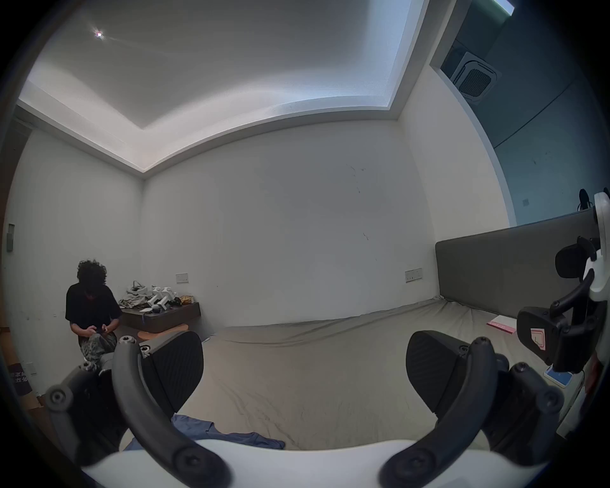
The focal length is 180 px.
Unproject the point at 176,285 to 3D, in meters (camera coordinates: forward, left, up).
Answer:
(1.554, 1.351, -0.429)

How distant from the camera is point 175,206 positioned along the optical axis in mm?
1631

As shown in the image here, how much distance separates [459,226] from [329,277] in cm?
112.9

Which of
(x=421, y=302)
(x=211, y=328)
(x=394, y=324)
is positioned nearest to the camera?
(x=394, y=324)

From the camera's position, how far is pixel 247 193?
61.63 inches

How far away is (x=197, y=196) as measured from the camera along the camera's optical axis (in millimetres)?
1612

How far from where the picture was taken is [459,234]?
1050 mm

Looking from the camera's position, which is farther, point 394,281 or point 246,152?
point 246,152

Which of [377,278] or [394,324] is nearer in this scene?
[394,324]

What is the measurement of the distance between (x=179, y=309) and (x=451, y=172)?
8.089 feet

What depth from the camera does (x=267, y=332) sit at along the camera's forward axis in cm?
127.6

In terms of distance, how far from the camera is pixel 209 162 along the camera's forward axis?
1.640 meters

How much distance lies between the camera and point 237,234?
1538 mm

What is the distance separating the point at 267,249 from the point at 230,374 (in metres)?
1.008

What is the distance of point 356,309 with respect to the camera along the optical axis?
1.398m

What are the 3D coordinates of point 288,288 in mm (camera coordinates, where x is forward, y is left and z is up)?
(1460, 143, -365)

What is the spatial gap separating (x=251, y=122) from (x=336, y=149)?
88.2 cm

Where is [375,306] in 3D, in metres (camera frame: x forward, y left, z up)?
(1.386, -0.590, -0.514)

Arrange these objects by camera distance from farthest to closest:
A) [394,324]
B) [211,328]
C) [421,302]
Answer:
[211,328] > [421,302] > [394,324]

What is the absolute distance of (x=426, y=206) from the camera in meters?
1.420

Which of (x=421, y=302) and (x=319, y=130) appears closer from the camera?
(x=421, y=302)

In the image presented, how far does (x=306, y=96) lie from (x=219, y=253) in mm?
1852

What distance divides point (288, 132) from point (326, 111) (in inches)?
17.38
